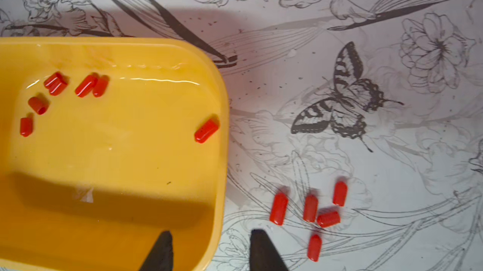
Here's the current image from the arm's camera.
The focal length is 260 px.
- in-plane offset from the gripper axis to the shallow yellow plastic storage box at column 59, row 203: 15 centimetres left; 11 centimetres down
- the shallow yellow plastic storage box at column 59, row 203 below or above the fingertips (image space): above
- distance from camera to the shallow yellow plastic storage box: 26 centimetres
